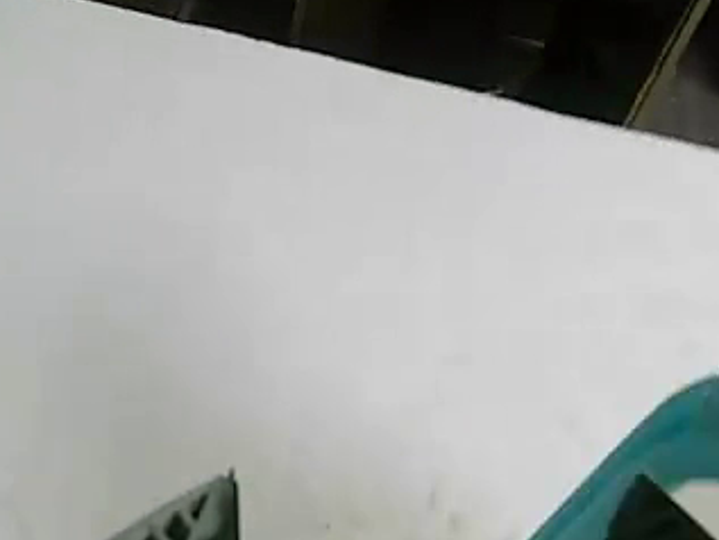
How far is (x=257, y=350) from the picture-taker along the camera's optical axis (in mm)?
431

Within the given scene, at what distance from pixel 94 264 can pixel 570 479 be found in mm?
221

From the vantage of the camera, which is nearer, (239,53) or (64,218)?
(64,218)

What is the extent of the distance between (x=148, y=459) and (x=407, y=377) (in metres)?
0.113

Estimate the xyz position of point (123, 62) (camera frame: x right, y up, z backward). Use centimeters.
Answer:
(-12.2, 10.7, -52.5)

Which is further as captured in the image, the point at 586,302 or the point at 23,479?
the point at 586,302

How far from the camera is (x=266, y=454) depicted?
15.79 inches

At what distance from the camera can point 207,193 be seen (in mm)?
479

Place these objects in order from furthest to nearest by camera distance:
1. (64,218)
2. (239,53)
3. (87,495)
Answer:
(239,53), (64,218), (87,495)

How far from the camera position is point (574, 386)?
0.442 meters

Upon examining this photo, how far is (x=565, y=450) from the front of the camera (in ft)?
1.384

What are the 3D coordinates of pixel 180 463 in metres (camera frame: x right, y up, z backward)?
(-0.070, -0.076, -0.394)

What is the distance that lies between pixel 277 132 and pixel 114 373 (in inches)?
6.23

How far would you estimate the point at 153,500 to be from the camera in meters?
0.383

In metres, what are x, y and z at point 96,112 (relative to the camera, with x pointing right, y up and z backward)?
(-0.130, 0.078, -0.501)

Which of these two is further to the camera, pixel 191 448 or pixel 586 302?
pixel 586 302

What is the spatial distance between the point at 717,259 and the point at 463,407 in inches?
6.11

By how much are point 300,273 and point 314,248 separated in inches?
0.62

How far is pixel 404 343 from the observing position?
0.443m

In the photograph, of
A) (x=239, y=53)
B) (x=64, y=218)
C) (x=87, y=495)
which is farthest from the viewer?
(x=239, y=53)

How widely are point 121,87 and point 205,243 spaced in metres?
0.109

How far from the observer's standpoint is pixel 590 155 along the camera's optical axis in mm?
529

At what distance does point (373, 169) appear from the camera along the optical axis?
1.652 ft
